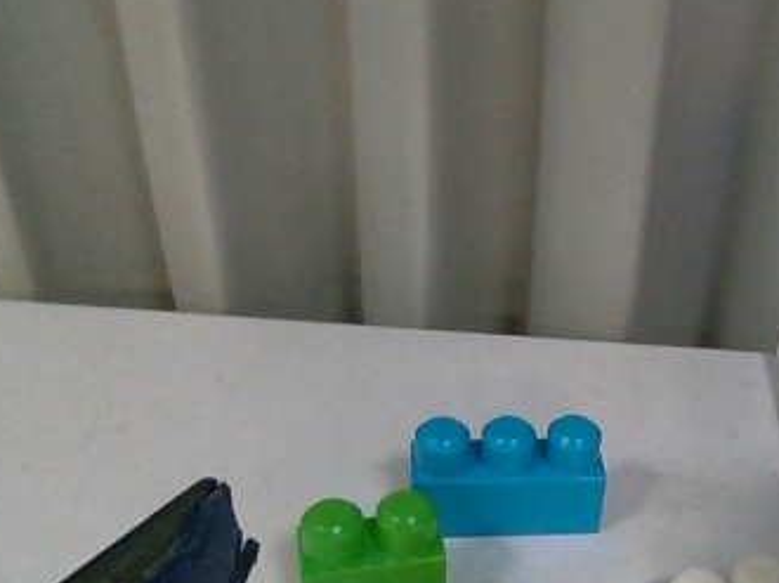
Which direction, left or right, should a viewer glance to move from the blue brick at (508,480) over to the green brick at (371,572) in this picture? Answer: Left
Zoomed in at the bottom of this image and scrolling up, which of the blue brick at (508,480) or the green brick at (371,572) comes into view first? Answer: The green brick
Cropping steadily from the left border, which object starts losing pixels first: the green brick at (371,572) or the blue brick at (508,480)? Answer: The green brick
